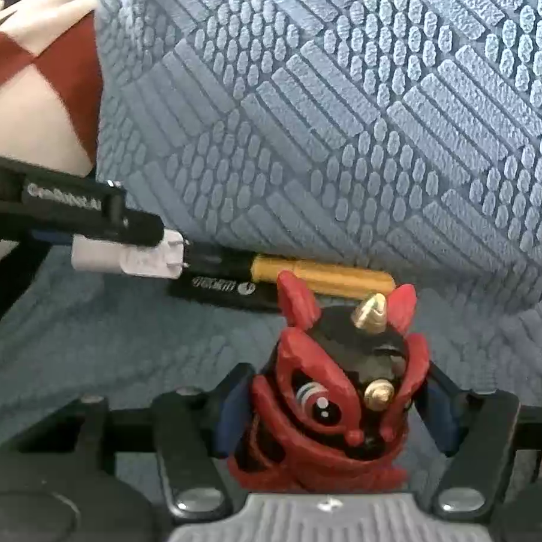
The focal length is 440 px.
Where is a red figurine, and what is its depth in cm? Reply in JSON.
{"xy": [333, 393], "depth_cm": 10.5}
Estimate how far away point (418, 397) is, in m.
0.12
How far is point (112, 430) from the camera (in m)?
0.08
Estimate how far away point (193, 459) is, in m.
0.07
